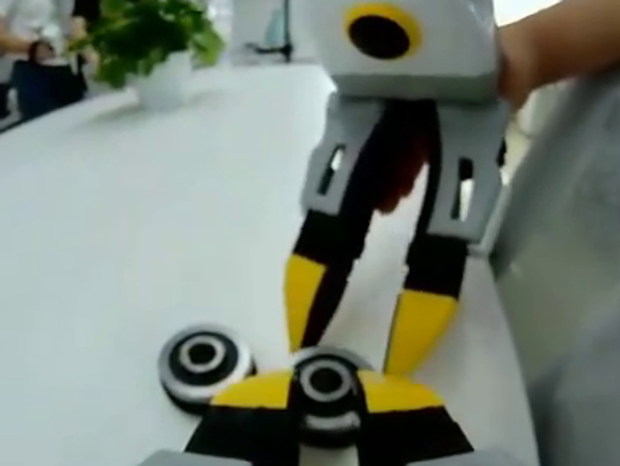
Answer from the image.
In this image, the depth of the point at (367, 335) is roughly 170 mm.
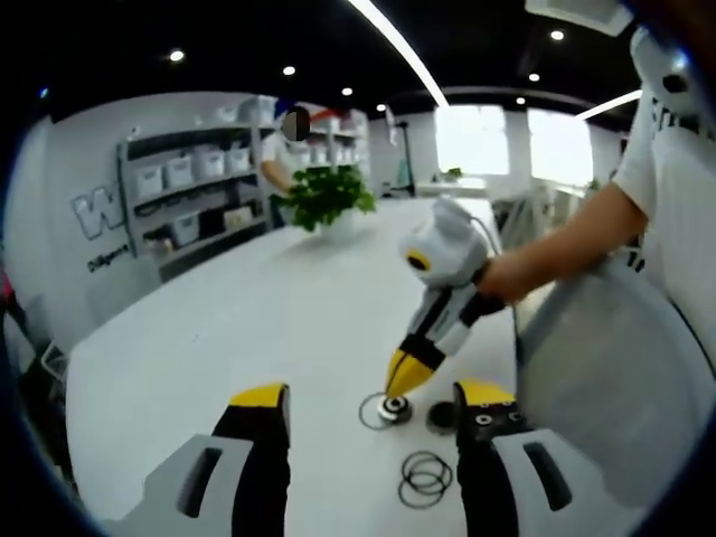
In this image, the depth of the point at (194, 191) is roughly 1992 mm.
